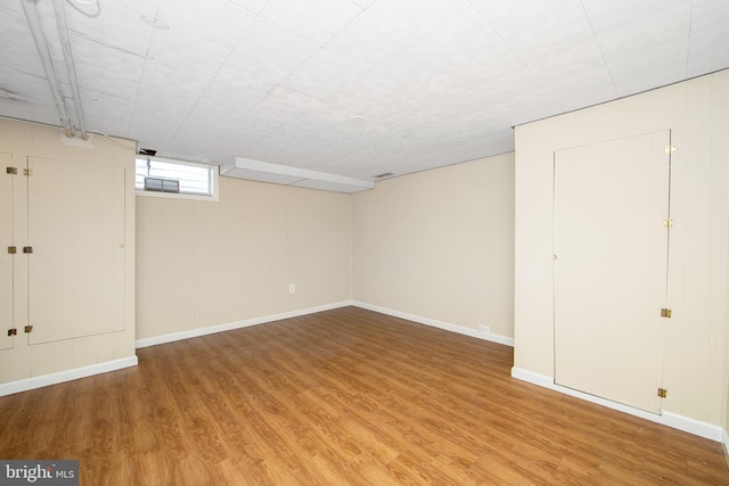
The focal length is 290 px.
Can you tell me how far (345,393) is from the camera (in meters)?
2.81

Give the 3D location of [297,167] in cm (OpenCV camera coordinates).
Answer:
(-109, -123, 477)

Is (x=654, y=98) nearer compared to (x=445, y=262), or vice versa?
(x=654, y=98)

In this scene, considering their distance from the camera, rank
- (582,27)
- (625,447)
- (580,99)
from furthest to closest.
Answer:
(580,99), (625,447), (582,27)

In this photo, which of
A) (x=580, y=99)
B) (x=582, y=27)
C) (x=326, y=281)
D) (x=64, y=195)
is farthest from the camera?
(x=326, y=281)

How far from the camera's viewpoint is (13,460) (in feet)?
6.30

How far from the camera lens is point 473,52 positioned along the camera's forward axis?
1.86 m

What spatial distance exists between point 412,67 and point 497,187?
267cm

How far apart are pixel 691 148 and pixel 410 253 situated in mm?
3644

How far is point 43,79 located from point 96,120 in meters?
0.75

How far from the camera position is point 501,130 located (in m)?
3.18

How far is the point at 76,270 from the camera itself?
315cm

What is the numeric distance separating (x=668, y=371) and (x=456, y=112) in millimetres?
2745

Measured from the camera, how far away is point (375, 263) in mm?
6008

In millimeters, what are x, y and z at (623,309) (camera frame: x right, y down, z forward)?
(2212, 564, 2484)

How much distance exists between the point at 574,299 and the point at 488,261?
157 centimetres

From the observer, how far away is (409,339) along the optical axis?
14.1 ft

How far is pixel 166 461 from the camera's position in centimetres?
193

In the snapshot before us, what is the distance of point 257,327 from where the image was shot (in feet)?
16.2

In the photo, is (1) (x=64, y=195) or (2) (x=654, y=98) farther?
(1) (x=64, y=195)

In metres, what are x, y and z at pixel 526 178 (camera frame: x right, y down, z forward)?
(1.68, -0.67, 3.01)

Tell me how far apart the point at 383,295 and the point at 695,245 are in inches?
171

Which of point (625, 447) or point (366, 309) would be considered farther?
point (366, 309)
